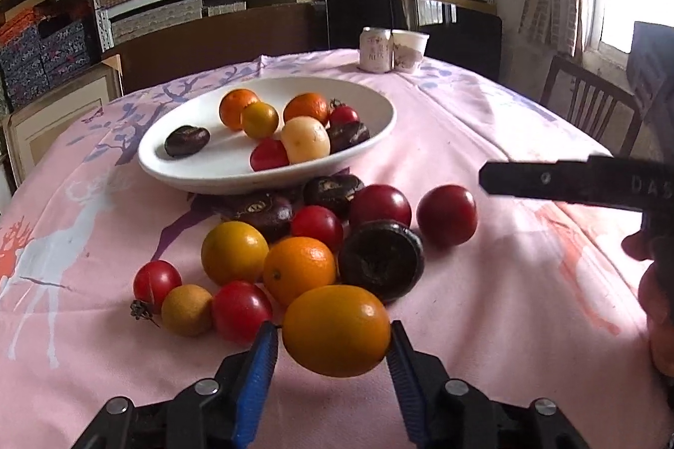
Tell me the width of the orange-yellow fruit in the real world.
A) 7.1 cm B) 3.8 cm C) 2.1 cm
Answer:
B)
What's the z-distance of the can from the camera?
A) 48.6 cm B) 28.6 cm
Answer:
A)
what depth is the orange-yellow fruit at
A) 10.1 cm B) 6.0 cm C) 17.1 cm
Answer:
A)
